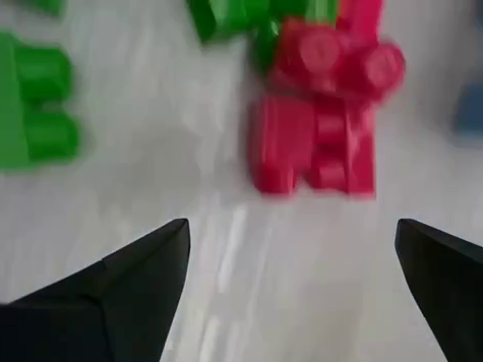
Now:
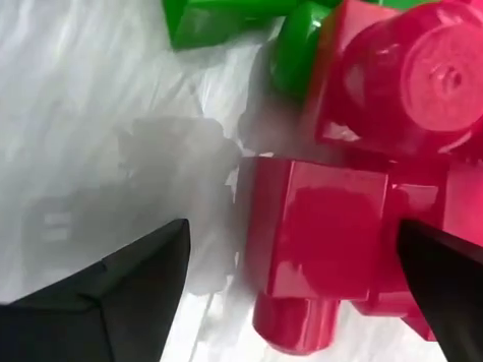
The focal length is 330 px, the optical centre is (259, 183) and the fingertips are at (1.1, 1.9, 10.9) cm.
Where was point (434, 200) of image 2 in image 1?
[341, 127]
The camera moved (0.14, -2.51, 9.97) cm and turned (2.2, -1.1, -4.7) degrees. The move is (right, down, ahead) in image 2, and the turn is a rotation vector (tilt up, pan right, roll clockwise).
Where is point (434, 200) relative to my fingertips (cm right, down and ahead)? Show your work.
Match in image 1: (341, 127)
Lens distortion: small
Without the rotation = (341, 127) rotated by (-2.2, 1.1, 4.7) degrees = (351, 147)
Parallax in x = 351 - 434 = -83 px
Pixels from centre = 351 - 259 = 92 px
Depth = (focal length × move right - pixels from centre × move ahead) / parallax = (330 × 0.14 - 92 × 9.97) / (-83) = (46.2 - 917.24) / (-83) = -871.04 / (-83) = 10.5 cm
Right of the camera = (x - centre x) × depth / focal length = (434 - 259) × 10.5 / 330 = 5.6 cm
Down from the camera = (y - centre y) × depth / focal length = (200 - 183) × 10.5 / 330 = 0.5 cm
Offset = (right, down, depth) - fingertips = (5.6, 0.5, 10.5) - (1.1, 1.9, 10.9) = (4.5, -1.4, -0.4) cm
Between the fingers? maybe
